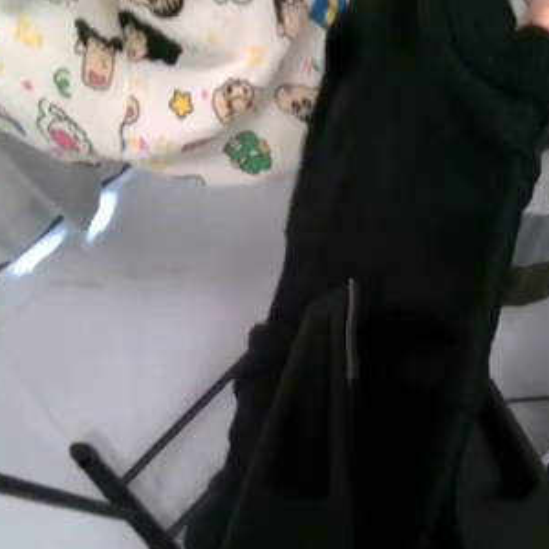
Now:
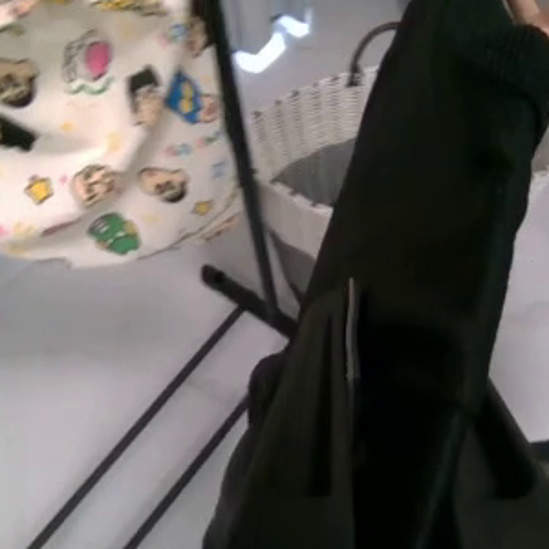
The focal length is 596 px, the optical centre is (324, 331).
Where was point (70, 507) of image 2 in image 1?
[185, 420]
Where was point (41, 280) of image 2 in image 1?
[169, 205]
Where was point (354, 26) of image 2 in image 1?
out of view
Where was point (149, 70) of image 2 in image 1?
out of view
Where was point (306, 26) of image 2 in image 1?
out of view
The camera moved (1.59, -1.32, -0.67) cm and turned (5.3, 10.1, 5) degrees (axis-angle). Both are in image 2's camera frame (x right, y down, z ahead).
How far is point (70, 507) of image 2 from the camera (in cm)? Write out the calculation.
In image 1: (185, 420)
Lens distortion: small
Without the rotation = (185, 420) rotated by (-5.3, -10.1, -5) degrees = (76, 502)
Shift in x = 76 - 70 = 6 px, too small to triangulate
Depth: about 109.4 cm
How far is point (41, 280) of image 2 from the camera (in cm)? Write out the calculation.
In image 1: (169, 205)
Lens distortion: small
Without the rotation = (169, 205) rotated by (-5.3, -10.1, -5) degrees = (45, 275)
Shift in y = 275 - 280 = -5 px, too small to triangulate
Depth: about 132.2 cm
